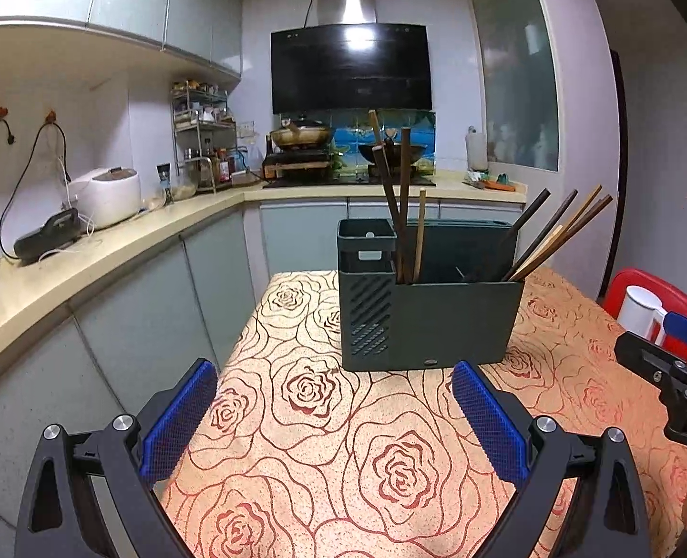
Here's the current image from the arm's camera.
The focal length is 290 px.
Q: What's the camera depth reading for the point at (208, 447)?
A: 22.8 cm
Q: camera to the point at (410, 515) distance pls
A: 17.0 cm
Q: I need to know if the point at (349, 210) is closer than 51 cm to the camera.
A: no
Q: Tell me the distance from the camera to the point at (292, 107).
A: 135.7 cm
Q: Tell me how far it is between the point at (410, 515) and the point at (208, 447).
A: 19.3 cm
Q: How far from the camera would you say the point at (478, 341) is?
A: 31.5 cm
